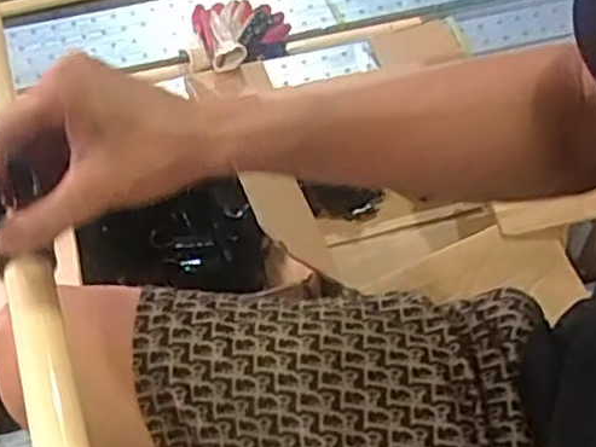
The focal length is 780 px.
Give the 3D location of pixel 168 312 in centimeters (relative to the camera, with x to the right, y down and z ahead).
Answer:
(-8.3, 5.7, 49.5)

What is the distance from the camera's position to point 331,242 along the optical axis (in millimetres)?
1055

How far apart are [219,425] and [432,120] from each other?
0.722 ft

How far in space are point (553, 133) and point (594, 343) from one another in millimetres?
125

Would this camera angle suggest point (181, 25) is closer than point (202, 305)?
No

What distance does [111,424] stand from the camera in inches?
19.07

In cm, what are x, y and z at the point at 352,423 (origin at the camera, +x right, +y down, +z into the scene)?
(3.1, 11.8, 46.8)

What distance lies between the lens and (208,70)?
1231mm

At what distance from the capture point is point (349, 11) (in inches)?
53.60

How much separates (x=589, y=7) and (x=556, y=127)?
7.2 cm

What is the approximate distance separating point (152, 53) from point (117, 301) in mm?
844

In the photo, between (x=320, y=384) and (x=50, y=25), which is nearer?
(x=320, y=384)

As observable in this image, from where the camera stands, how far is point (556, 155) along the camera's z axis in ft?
1.501

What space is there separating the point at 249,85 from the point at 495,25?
44.5cm

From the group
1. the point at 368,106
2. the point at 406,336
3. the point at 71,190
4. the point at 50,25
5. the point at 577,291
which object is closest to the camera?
the point at 71,190

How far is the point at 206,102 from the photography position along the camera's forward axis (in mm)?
402

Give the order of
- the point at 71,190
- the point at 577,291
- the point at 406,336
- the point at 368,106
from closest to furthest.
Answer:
1. the point at 71,190
2. the point at 368,106
3. the point at 406,336
4. the point at 577,291

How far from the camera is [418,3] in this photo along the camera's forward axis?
4.530 ft

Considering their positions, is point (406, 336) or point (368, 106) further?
point (406, 336)

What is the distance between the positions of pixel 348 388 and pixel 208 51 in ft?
2.930

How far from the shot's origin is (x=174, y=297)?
505 mm

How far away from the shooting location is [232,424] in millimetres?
477

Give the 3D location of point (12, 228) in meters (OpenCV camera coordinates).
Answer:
(-0.146, 0.003, 0.388)
